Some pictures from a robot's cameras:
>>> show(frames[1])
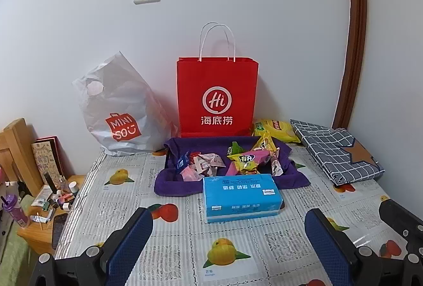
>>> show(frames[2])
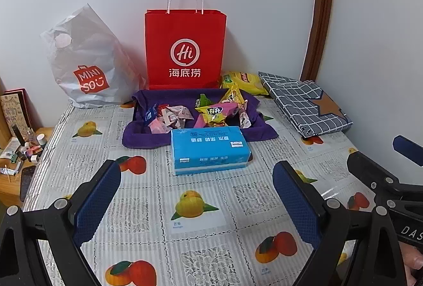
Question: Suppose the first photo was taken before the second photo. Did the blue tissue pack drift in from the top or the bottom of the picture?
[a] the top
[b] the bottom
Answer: b

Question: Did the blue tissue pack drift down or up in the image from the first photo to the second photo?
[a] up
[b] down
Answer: a

